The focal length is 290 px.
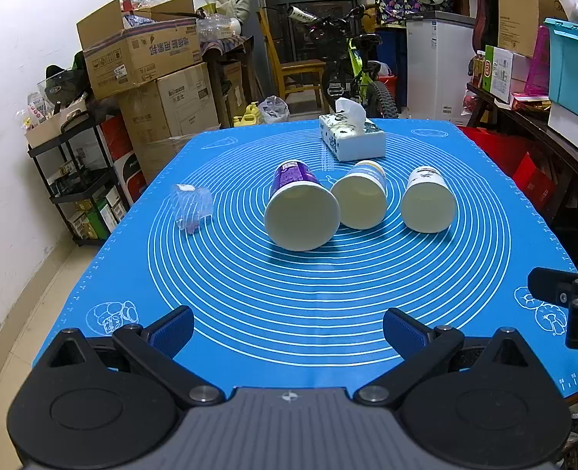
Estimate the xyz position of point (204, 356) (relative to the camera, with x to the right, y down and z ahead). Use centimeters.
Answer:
(-7.5, 10.7, 23.3)

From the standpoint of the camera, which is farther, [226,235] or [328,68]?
[328,68]

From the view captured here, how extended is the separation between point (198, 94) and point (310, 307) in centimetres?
118.2

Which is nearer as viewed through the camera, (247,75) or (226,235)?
(226,235)

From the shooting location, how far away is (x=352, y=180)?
0.312m

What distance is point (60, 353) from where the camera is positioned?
6.6 cm

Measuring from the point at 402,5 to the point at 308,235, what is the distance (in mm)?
2110

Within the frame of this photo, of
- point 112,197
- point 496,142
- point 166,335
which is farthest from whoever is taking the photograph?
point 112,197

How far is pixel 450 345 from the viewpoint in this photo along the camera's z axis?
0.077 meters

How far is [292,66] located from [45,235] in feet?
6.231

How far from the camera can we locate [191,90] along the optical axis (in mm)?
1070

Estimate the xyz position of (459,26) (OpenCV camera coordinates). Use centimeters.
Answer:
(83.8, -104.1, 95.9)

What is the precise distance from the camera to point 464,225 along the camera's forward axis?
0.322 meters

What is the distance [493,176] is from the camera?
0.407 meters

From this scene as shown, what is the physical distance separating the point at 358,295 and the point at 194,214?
0.773ft

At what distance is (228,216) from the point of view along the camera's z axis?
1.290ft

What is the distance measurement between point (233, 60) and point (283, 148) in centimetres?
135.0

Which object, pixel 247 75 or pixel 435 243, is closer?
pixel 435 243

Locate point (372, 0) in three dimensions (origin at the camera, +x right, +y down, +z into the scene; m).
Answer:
(0.690, -1.952, 1.736)

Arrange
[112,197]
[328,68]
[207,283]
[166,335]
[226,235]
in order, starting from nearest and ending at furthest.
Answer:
[166,335] → [207,283] → [226,235] → [112,197] → [328,68]

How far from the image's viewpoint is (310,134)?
602mm

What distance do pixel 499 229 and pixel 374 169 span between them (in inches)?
7.41

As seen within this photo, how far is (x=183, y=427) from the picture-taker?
0.046 meters
